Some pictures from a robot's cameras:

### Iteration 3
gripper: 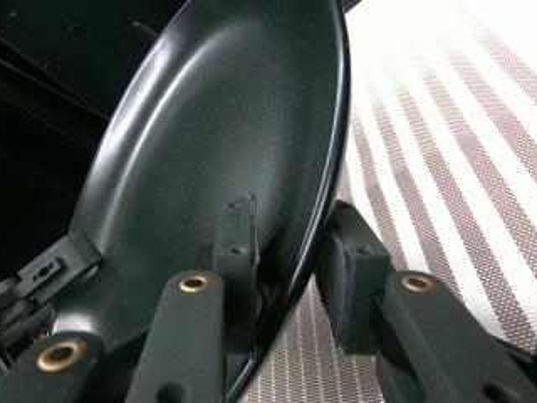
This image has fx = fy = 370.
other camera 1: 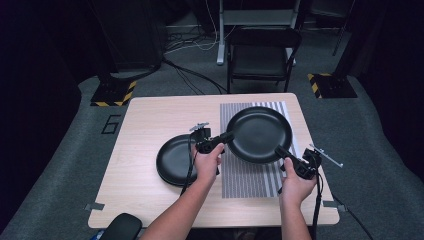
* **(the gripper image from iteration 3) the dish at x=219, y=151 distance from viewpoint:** 7 in.
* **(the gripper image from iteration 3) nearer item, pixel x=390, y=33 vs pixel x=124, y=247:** Pixel x=124, y=247.

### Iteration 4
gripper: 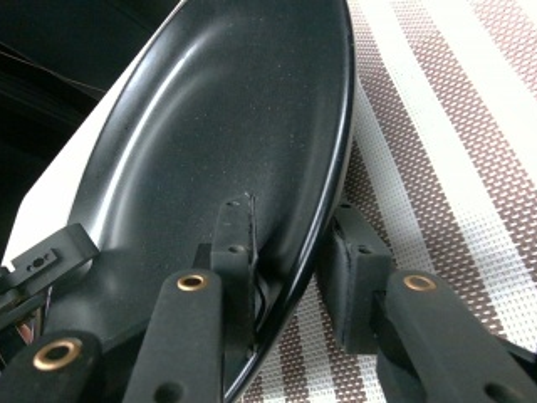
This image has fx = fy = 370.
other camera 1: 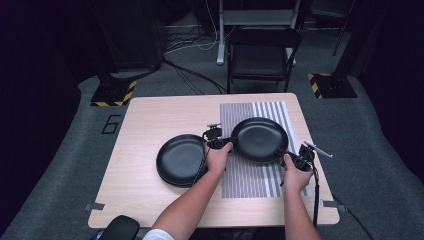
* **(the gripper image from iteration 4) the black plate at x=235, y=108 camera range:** 7 in.
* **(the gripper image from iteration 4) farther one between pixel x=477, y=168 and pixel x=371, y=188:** Pixel x=371, y=188.
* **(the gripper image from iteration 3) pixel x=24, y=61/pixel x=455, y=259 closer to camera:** Pixel x=455, y=259.
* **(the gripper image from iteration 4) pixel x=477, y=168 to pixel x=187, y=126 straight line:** 6 in.
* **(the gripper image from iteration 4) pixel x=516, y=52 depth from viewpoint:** 5 in.
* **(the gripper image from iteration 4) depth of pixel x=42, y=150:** 63 in.
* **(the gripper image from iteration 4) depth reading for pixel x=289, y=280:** 3 in.
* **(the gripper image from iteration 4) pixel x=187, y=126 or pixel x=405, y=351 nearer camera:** Pixel x=405, y=351.
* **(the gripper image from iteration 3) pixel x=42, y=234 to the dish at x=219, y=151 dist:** 63 in.
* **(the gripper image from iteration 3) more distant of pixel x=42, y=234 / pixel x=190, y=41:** Pixel x=42, y=234.
